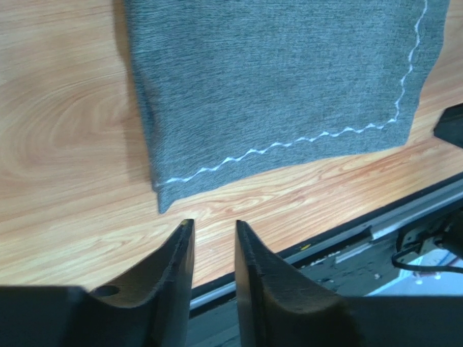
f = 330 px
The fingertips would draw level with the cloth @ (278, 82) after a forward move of 5 inches.
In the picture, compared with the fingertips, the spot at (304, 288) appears lower.
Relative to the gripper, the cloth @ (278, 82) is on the right.
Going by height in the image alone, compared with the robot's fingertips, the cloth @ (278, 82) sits higher.
